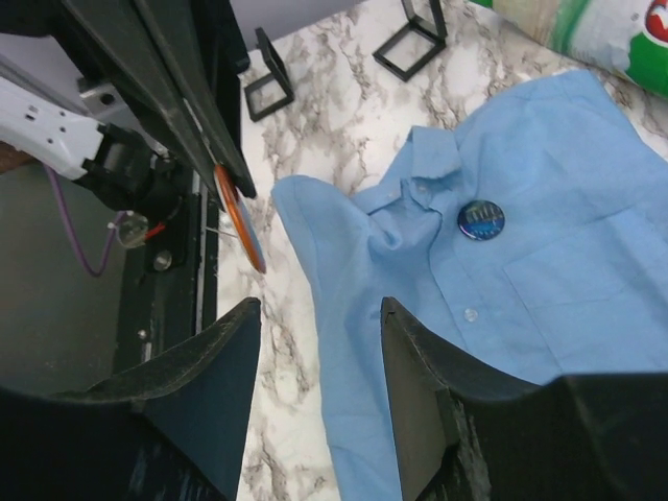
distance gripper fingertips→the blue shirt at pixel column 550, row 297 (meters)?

0.271 m

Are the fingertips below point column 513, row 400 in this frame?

no

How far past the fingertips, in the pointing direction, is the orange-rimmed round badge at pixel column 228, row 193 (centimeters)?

3.0 cm

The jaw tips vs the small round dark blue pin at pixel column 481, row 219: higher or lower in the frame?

lower

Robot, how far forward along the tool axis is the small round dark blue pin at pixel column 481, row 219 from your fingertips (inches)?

7.9 in

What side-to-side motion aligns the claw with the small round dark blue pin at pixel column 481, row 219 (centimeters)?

14.9 cm to the right

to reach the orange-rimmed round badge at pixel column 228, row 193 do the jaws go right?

no

